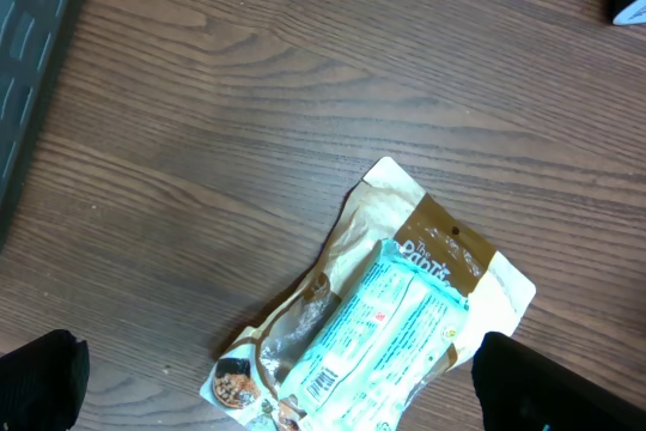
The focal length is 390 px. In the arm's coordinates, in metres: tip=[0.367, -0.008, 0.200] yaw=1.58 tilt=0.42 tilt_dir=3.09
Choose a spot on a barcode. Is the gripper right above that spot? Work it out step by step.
Barcode: at (322, 383)
Where the gripper would land: (258, 250)
Gap right in the picture ≈ 0.043 m
Gap up in the picture ≈ -0.081 m
Picture right, in the arm's axes = (cos(yaw), sin(yaw)) = (cos(1.58), sin(1.58)) = (-0.009, 1.000)
Picture up, in the arm's axes = (-sin(yaw), cos(yaw)) = (-1.000, -0.009)
Move = gap right × picture right + gap up × picture up = 0.043 × (-0.009, 1.000) + (-0.081) × (-1.000, -0.009) = (0.081, 0.044) m
New position = tip + move = (0.367, -0.008) + (0.081, 0.044) = (0.448, 0.036) m
Length of the move = √(0.081² + 0.044²) = 0.092 m
Lined up (within 0.02 m)? 0.092 ≥ 0.02, so no
